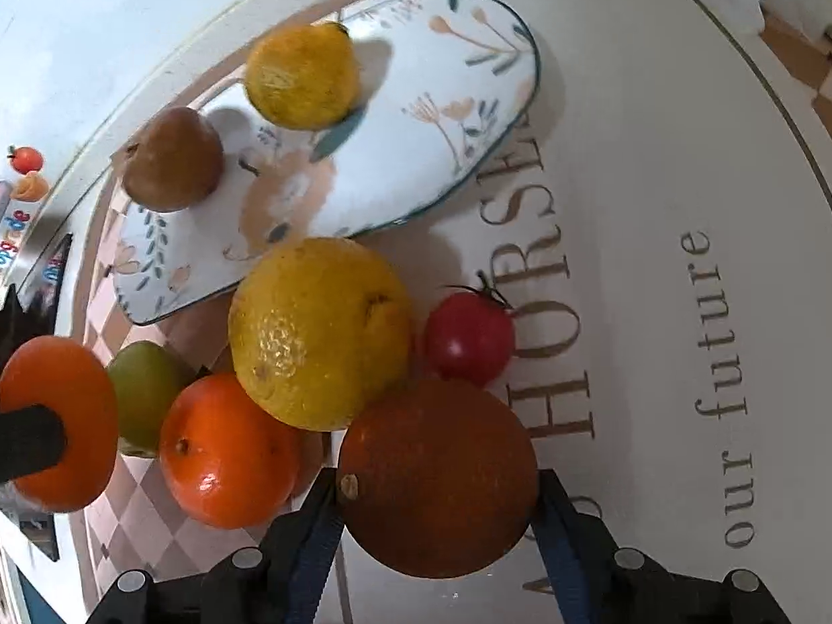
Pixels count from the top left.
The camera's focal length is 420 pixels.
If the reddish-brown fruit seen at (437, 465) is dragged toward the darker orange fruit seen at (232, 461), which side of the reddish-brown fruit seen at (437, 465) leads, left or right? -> left
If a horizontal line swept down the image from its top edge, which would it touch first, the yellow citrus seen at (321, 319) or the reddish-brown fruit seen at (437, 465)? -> the yellow citrus
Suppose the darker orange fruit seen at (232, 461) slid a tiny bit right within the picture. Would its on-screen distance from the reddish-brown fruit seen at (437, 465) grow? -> no
